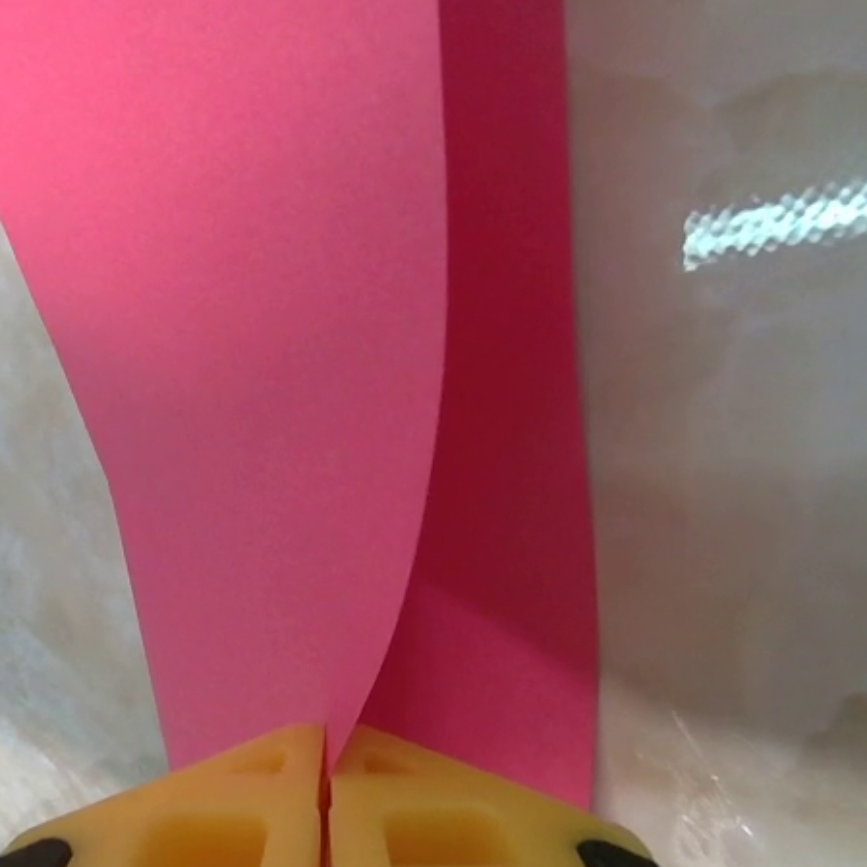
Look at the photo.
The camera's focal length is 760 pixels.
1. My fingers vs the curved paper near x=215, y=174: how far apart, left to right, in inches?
That's 0.7 in to the left.
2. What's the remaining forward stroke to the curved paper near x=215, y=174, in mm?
The curved paper near x=215, y=174: 57 mm.
